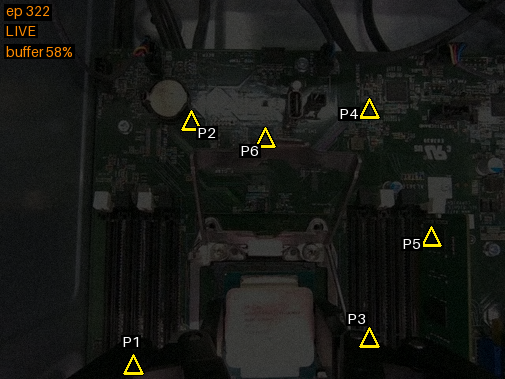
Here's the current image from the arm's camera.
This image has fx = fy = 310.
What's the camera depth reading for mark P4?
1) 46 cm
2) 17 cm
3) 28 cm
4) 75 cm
2) 17 cm
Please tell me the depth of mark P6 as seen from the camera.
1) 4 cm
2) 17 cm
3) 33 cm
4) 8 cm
2) 17 cm
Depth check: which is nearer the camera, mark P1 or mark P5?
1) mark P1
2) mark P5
1) mark P1
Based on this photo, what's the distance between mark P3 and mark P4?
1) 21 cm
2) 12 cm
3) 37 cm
2) 12 cm
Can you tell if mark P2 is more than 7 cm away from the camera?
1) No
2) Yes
2) Yes
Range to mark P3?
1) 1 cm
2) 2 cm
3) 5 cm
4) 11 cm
4) 11 cm
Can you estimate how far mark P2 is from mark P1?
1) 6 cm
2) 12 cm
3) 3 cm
2) 12 cm
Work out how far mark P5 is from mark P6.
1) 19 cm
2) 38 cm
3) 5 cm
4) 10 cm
4) 10 cm
